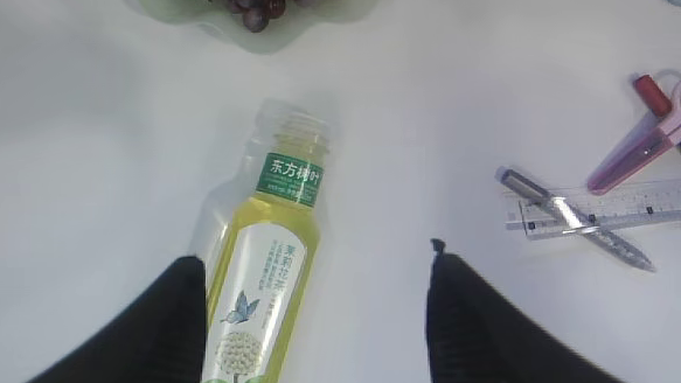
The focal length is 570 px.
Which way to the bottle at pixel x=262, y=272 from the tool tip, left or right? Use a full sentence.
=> To bring the tool in line with the bottle at pixel x=262, y=272, nudge it left.
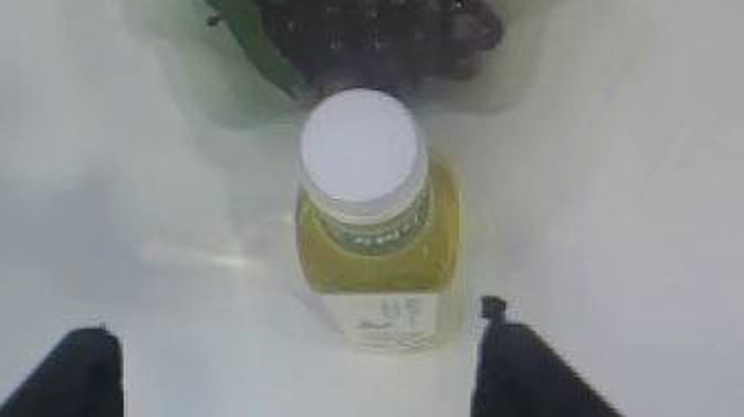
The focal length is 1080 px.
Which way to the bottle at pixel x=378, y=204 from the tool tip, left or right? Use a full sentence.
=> To bring the tool in line with the bottle at pixel x=378, y=204, nudge it right.
